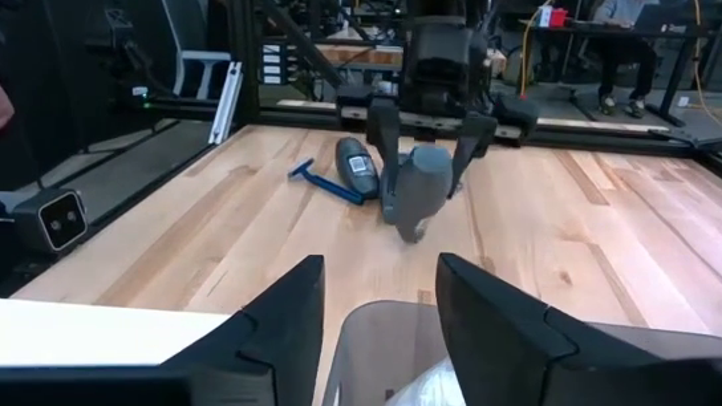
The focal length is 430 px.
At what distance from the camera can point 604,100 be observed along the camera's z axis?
4092mm

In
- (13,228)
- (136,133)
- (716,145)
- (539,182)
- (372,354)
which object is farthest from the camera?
(136,133)

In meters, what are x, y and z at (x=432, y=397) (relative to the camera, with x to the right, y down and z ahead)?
(0.031, 0.086, 0.191)

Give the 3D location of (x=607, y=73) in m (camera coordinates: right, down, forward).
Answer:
(2.251, -1.184, 3.990)

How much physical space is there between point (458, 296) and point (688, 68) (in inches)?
208.11

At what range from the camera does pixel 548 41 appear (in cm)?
396.3

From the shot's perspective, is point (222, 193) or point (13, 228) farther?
point (222, 193)

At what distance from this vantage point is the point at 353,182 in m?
0.518

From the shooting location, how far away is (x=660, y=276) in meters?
0.393

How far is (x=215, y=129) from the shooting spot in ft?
2.220

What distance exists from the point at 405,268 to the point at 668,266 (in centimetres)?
25.0

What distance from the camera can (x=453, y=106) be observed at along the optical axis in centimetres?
36.7

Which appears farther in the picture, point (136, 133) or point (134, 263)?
point (136, 133)

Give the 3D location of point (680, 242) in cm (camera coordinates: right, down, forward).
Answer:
(32.8, 4.0, 44.8)

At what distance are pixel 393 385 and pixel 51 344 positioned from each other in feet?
0.544

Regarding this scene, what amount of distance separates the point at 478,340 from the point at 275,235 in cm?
36.7

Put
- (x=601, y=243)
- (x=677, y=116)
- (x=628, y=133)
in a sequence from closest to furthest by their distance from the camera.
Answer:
(x=601, y=243), (x=628, y=133), (x=677, y=116)

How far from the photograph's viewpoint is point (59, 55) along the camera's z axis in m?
2.508

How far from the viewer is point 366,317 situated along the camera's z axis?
21.4 cm

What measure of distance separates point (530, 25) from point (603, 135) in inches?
133.68

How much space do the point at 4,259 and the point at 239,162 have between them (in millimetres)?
295

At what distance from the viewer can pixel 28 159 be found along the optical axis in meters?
2.342

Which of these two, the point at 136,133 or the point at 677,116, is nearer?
the point at 136,133
